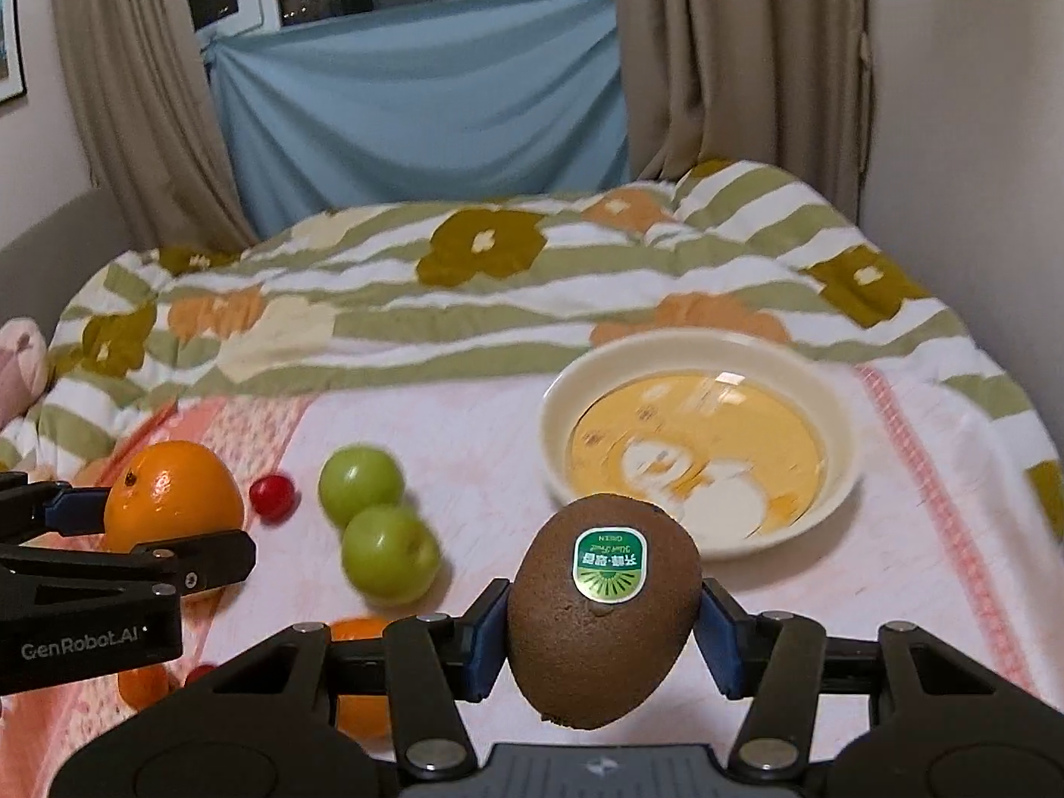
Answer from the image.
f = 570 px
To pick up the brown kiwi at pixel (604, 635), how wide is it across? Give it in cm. ~4.2 cm
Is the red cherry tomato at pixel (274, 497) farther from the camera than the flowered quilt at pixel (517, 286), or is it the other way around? The flowered quilt
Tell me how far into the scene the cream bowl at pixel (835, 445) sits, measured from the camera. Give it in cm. ~33.4 cm
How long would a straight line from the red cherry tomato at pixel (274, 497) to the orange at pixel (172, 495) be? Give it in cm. ~19.5 cm
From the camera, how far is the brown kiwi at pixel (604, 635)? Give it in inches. ~4.5 in
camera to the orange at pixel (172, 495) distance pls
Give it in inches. ~5.9 in
